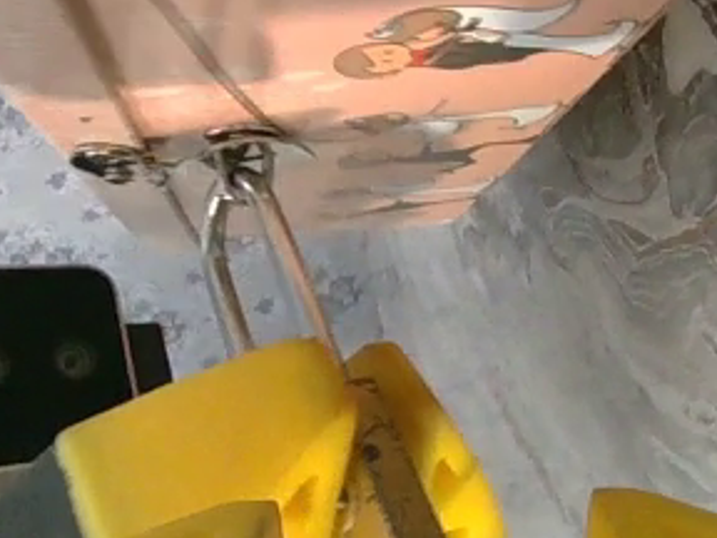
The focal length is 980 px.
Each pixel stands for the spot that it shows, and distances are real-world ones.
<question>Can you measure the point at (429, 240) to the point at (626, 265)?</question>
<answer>about 23.3 cm</answer>
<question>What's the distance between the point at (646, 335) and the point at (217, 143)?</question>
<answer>about 10.4 cm</answer>
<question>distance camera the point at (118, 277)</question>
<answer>about 71.6 cm</answer>
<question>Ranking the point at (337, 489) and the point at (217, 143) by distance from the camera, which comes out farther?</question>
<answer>the point at (217, 143)</answer>
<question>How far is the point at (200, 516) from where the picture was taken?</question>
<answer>about 9.0 cm</answer>
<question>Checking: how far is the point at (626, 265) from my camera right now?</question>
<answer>about 20.8 cm</answer>
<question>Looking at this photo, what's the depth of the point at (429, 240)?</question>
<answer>about 44.0 cm</answer>
